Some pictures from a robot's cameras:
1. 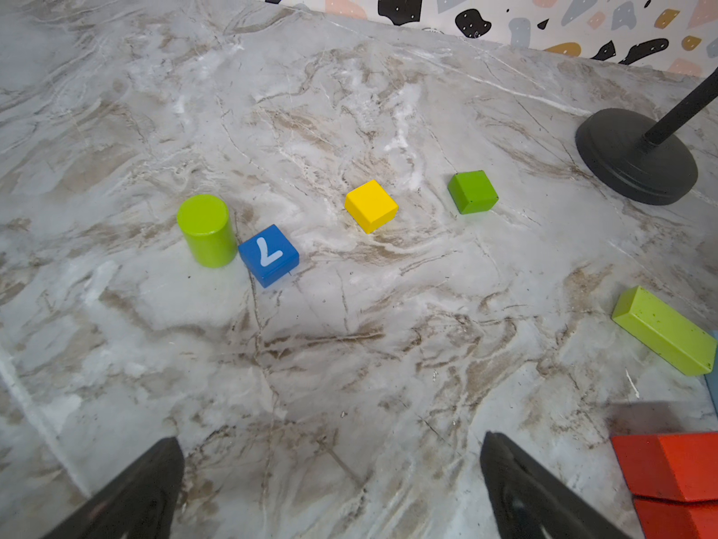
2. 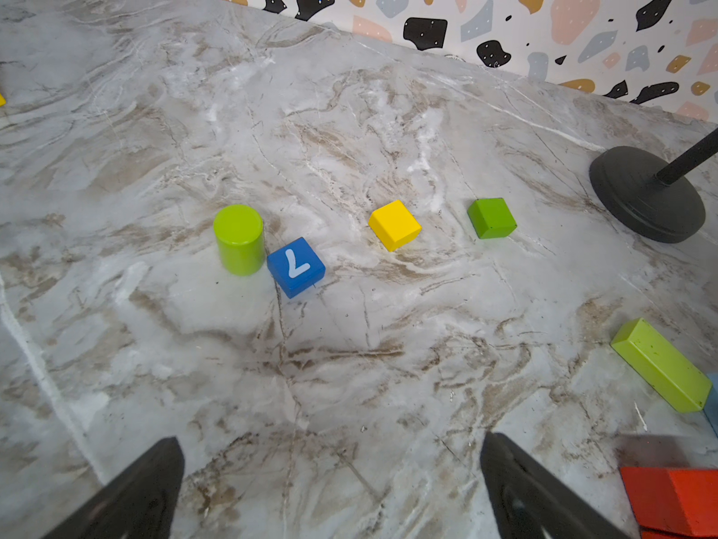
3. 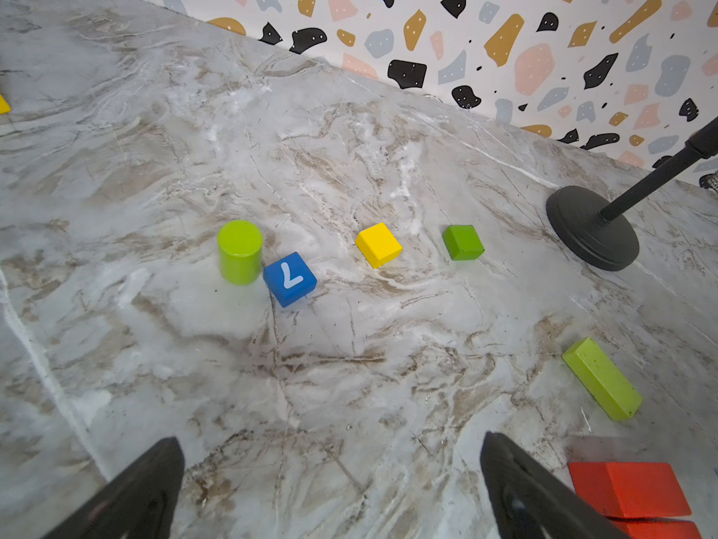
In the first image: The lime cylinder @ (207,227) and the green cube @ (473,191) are 21 cm apart.
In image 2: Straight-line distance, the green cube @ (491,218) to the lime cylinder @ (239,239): 21 cm.
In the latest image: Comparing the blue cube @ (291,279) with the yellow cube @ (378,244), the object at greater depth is the yellow cube.
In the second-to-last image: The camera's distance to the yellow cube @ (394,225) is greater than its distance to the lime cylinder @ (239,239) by 6 cm.
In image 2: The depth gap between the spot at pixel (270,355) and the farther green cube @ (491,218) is 8 cm.
